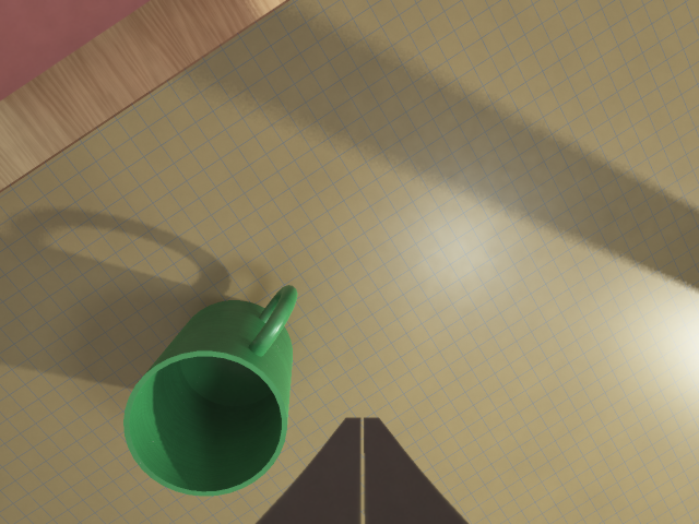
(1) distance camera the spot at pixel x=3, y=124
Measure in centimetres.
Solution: Its depth is about 84.1 cm.
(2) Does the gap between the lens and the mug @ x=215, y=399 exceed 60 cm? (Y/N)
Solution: N
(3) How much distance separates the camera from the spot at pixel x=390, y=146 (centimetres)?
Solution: 31.5 cm from the camera.
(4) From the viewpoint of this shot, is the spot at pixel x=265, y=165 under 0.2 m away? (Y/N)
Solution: N
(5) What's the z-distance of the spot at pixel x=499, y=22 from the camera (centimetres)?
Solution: 30.6 cm, roughly.
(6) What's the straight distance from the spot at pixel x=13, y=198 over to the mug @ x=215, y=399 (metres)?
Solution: Close to 0.199 m.
